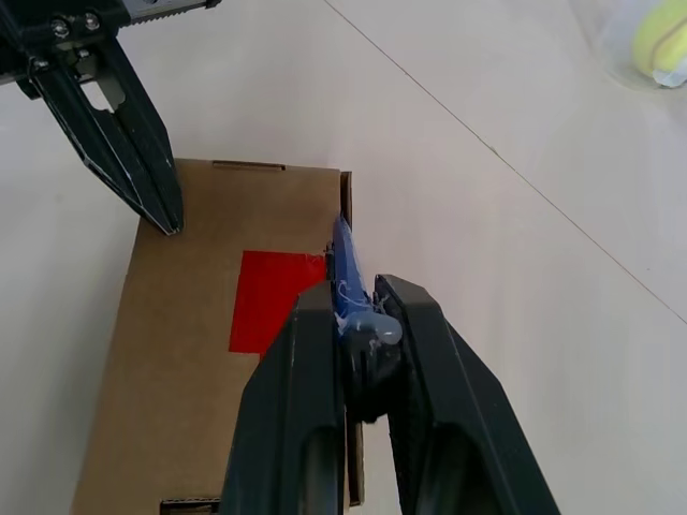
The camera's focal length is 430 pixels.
**Question:** Compute the depth of point (461, 374) in camera coordinates. Tell me briefly.
**Answer:** The camera is 6.4cm from point (461, 374).

**Question:** From the camera, how far is the blue cutter seen at (347, 268)? Tell me briefly.
**Answer:** Close to 10.2cm.

**Question:** How far off is the blue cutter seen at (347, 268) from point (510, 306)? Tell me briefly.
**Answer:** 18.5cm

**Question:** Give the depth of point (242, 283) relative to the camera. Tell me briefly.
**Answer:** It's 15.6cm away.

**Question:** Tell me how far it is between point (595, 67) and point (461, 374). Tell me briefly.
**Answer:** Close to 43.4cm.

**Question:** Tell me which of point (510, 306) and point (595, 67) sits nearer to the lens. Tell me briefly.
**Answer:** Point (510, 306) is nearer.

**Question:** How far is point (466, 155) from where the picture was taken? Tell me briefly.
**Answer:** Point (466, 155) sits about 31.1cm away.

